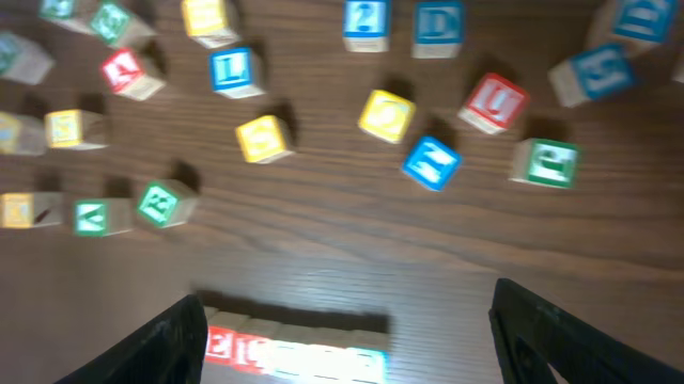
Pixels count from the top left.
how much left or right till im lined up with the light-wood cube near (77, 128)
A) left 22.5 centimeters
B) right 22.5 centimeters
A
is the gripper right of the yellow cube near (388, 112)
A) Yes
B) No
B
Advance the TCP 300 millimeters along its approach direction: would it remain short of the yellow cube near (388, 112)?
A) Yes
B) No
B
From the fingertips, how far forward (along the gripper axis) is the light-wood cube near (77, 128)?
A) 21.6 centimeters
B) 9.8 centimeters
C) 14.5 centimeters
A
